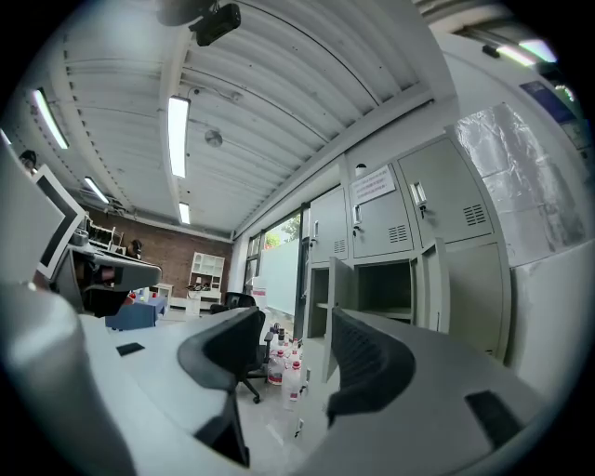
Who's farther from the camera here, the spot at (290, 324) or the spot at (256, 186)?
spot at (256, 186)

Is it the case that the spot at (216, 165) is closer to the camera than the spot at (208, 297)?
Yes

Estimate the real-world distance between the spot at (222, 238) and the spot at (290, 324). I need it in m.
3.69

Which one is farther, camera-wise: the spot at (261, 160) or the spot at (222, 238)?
spot at (222, 238)

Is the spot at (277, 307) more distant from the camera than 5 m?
No

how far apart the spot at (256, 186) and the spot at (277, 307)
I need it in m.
2.26

